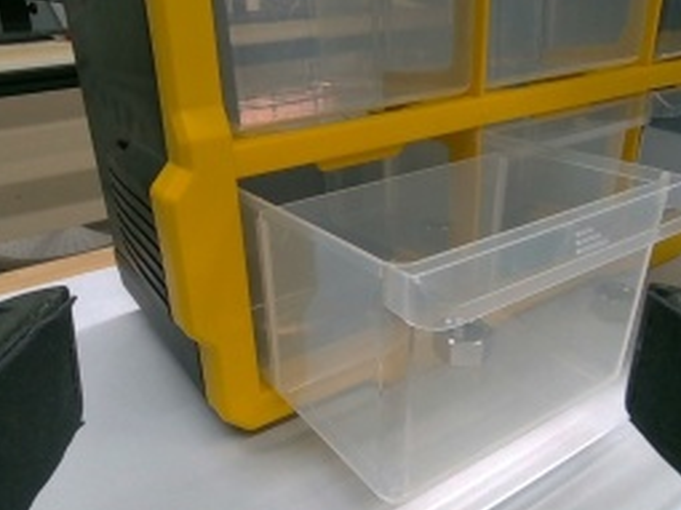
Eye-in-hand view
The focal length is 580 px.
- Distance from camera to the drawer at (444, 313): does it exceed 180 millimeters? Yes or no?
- No
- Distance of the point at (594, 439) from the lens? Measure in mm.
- Around 230 millimeters
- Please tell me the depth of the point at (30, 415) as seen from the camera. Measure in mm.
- Around 70 millimeters
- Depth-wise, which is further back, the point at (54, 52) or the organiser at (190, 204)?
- The point at (54, 52)
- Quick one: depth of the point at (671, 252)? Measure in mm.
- Around 374 millimeters
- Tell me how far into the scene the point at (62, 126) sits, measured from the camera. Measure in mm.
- Around 1291 millimeters
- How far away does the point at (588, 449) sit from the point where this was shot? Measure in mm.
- Around 224 millimeters
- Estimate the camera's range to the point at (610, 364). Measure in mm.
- Around 219 millimeters
